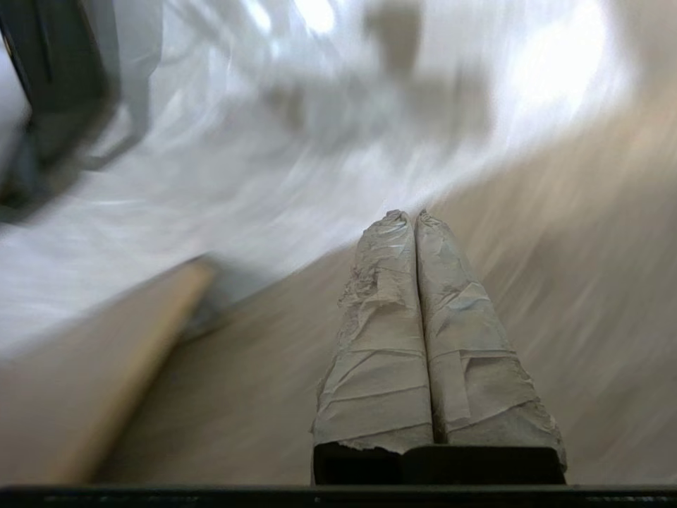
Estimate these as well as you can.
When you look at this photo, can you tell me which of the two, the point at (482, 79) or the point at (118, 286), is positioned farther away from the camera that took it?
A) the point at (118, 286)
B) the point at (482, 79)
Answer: A
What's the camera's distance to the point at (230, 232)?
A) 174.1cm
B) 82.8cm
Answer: B
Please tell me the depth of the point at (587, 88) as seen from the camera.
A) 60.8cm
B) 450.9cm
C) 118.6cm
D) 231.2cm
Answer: A
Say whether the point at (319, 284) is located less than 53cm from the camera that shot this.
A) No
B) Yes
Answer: A
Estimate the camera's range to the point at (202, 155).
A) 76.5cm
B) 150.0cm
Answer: A
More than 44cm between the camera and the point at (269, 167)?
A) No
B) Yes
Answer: B
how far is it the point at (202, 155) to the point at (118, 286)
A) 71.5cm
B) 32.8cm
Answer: B
